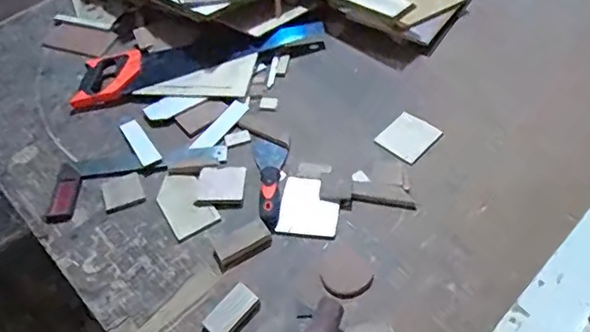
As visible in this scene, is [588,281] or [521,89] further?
[521,89]

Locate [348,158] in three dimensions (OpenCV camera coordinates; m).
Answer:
(0.091, -0.013, 0.864)

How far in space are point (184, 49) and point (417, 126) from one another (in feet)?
1.655

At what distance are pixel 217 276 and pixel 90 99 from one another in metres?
0.491

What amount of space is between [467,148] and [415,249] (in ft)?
0.706

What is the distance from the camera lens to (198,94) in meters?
0.998

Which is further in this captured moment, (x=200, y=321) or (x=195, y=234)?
(x=195, y=234)

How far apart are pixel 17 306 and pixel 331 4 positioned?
54.75 inches

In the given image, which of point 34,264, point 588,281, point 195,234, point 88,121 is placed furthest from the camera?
point 34,264

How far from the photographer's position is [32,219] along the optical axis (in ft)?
2.804

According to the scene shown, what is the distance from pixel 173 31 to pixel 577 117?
31.76 inches

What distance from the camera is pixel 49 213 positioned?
33.70 inches

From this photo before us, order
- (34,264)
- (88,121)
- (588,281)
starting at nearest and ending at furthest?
(588,281) → (88,121) → (34,264)

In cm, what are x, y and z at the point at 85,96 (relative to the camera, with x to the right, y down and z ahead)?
(-41.7, -13.9, 101.2)

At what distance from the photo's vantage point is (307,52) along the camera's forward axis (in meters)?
1.049

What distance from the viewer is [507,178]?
82.0cm

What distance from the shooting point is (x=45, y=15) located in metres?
1.250

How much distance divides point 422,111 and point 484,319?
0.384 metres

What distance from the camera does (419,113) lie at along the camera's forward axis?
0.913 m

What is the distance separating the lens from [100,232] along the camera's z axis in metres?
0.822

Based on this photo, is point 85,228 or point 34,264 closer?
point 85,228

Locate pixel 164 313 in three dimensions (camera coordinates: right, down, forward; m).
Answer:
(-0.188, 0.212, 0.728)

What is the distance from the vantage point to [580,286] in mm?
692
